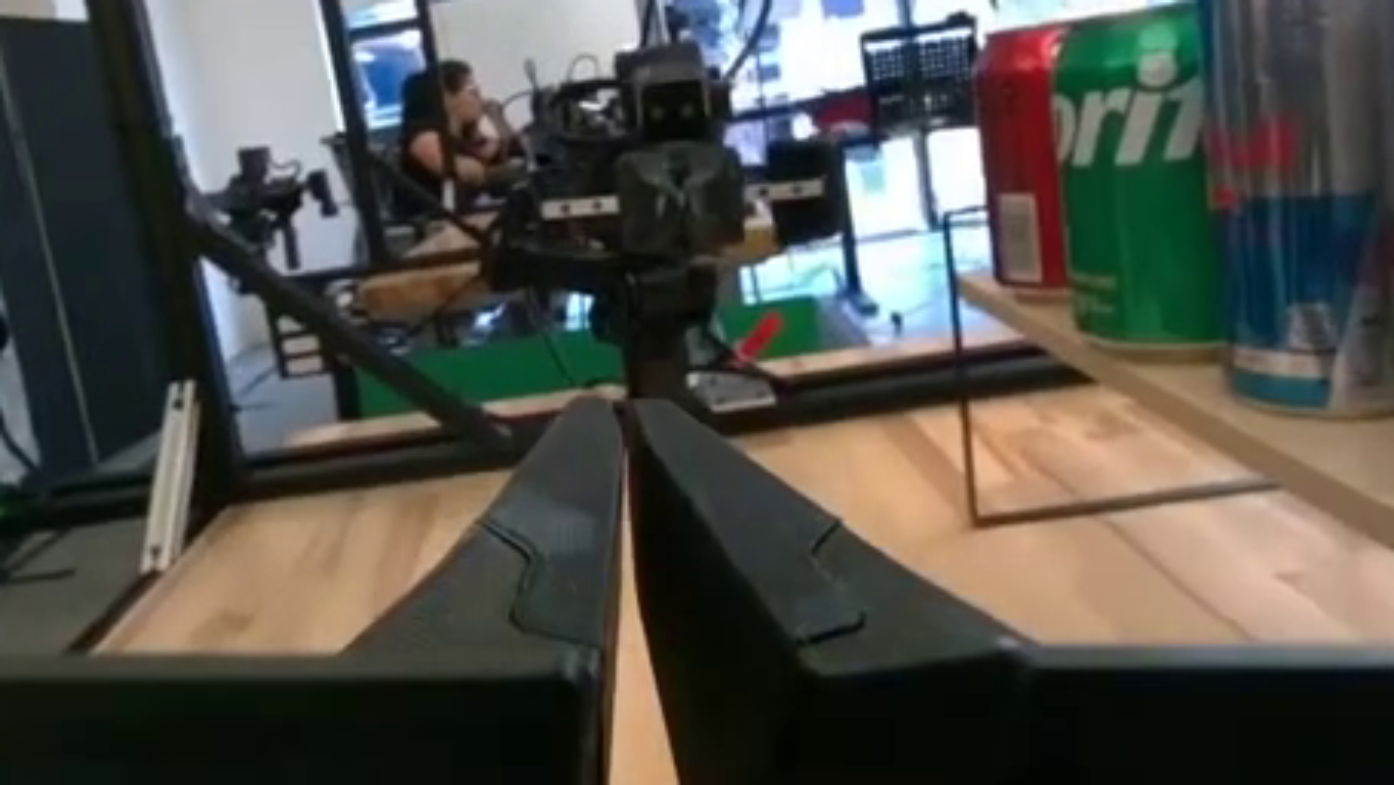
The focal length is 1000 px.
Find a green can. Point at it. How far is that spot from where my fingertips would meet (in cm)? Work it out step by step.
Where the fingertips would meet: at (647, 454), depth ≈ 10.9 cm
Green can: at (1141, 225), depth ≈ 33.8 cm
Ahead = object depth - fingertip depth = 33.8 - 10.9 = 22.9 cm
Right of the fingertips ≈ 19.1 cm
Down from the fingertips ≈ -3.9 cm
Distance = √(ahead² + right² + down²) = √(22.9² + 19.1² + (-3.9)²) = 30.1 cm
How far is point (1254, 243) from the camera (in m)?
0.28
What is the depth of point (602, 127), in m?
0.66
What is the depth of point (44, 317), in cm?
328.4
